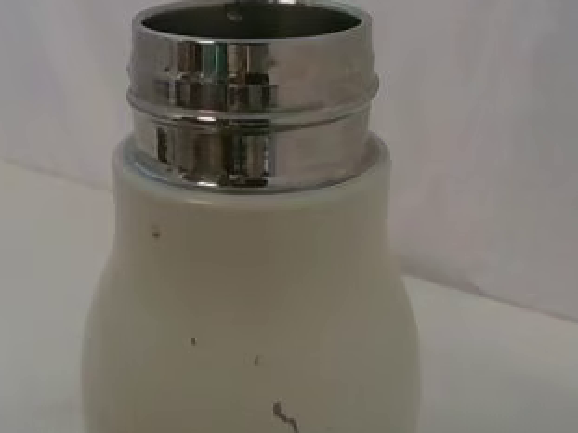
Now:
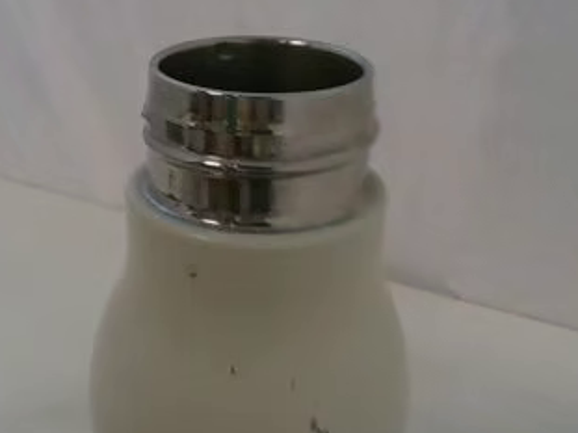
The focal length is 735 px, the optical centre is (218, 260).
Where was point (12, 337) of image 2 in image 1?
[17, 329]
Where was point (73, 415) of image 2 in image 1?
[81, 412]
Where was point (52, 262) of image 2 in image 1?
[58, 250]
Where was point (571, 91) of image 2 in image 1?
out of view
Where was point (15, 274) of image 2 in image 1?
[20, 262]
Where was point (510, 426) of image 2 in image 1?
[533, 428]
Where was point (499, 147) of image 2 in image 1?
[525, 138]
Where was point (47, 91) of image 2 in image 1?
[52, 73]
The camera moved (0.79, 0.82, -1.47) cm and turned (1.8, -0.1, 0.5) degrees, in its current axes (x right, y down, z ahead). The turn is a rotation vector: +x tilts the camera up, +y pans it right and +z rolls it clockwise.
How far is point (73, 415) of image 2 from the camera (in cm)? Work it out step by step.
Same point in image 1: (81, 412)
Lens distortion: small
Without the rotation = (81, 412) rotated by (-1.8, 0.1, -0.5) degrees = (83, 437)
Parallax in y = 437 - 415 = 22 px
Pixels from centre = 437 - 260 = 177 px
Depth = (focal length × move down - pixels from centre × move ahead) / parallax = (735 × 0.82 - 177 × (-1.47)) / 22 = (602.7 - (-260.19)) / 22 = 862.89 / 22 = 39.2 cm
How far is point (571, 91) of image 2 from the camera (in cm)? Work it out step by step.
Same point in image 1: out of view, so can't triangulate
Estimated depth ≈ 37.2 cm
